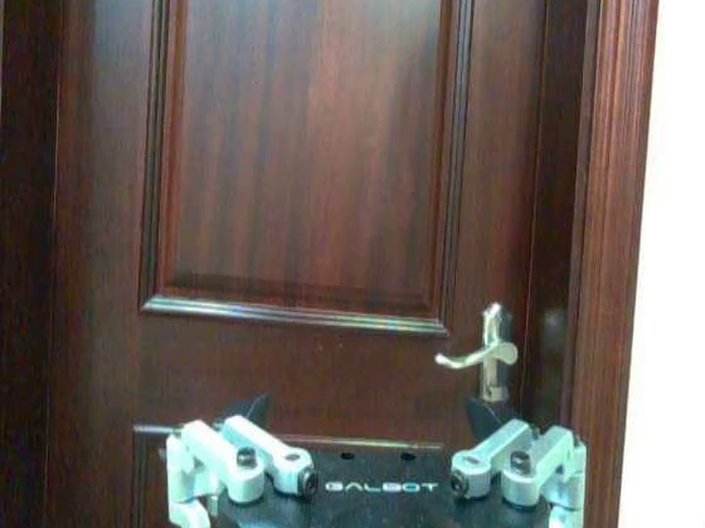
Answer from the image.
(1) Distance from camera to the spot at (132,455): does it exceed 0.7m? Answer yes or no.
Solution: No
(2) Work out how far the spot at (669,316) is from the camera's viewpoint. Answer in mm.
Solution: Approx. 536mm
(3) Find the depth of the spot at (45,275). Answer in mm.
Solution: Approx. 532mm
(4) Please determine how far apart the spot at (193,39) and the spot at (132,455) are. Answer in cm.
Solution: Approx. 44.6cm
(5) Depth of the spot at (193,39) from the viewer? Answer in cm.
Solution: Approx. 57.3cm
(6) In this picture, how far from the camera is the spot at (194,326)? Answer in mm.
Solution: Approx. 573mm
